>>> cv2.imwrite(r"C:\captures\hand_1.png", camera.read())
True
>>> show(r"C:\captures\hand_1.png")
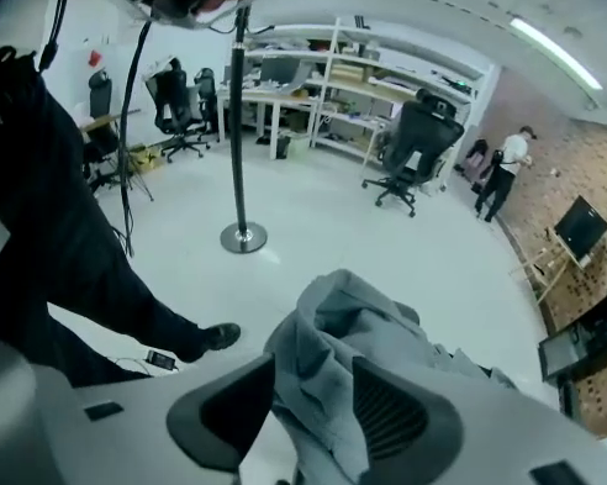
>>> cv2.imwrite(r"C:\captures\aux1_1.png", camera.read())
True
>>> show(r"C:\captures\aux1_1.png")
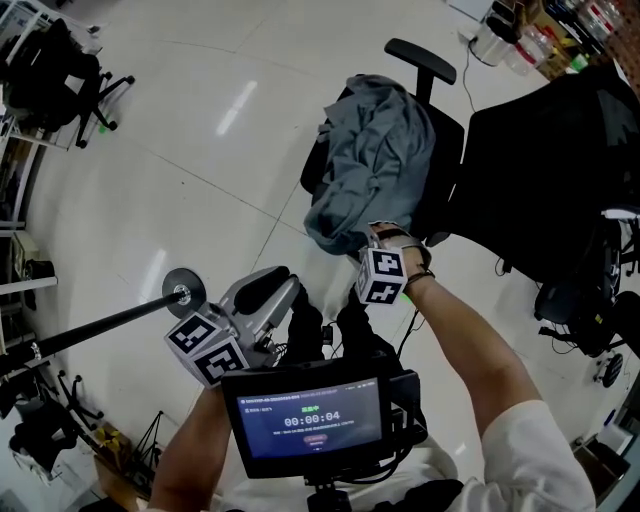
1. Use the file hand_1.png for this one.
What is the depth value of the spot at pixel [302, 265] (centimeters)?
110
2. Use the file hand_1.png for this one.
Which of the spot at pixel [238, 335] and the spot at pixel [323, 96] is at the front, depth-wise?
spot at pixel [238, 335]
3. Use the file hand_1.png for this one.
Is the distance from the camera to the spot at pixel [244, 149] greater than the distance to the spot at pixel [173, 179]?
yes
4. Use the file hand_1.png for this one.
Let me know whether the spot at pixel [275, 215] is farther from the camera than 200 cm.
no
